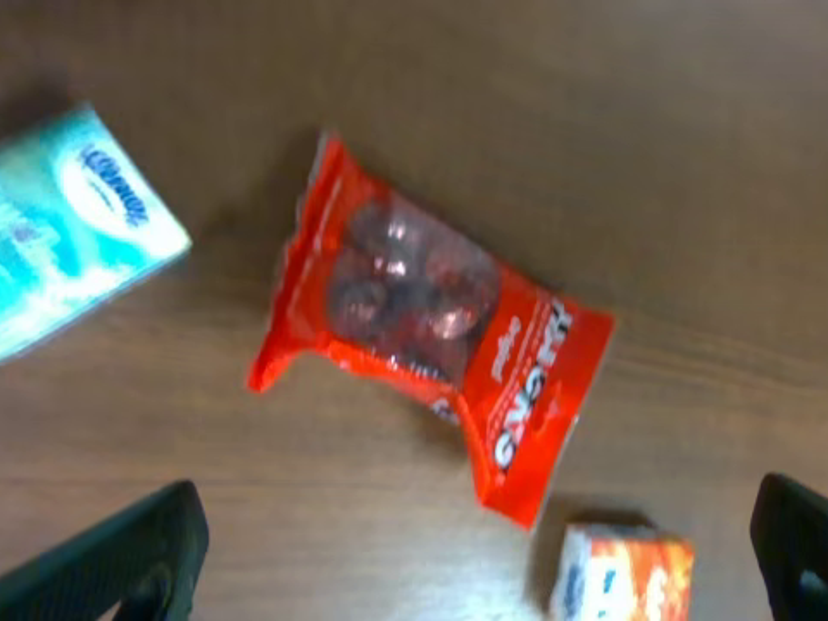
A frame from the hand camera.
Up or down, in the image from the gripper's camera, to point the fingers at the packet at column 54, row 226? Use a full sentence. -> For the jaws to point directly at the packet at column 54, row 226, the camera frame direction is up.
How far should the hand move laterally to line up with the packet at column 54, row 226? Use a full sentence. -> Taken left-right from the claw, the packet at column 54, row 226 is located 13.8 cm to the left.
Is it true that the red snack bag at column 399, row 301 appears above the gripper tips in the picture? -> Yes.
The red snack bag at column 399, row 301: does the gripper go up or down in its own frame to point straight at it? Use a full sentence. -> In the gripper frame, the vertical direction toward the red snack bag at column 399, row 301 is down.
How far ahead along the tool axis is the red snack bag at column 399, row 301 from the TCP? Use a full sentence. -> The approach-axis offset between the TCP and the red snack bag at column 399, row 301 is 13.6 cm.
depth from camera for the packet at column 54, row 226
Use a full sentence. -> Measured from the camera, the packet at column 54, row 226 is 18.0 cm away.
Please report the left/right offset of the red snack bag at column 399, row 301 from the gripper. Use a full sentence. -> The off-center distance of the red snack bag at column 399, row 301 from the gripper centerline is 3.3 cm to the left.
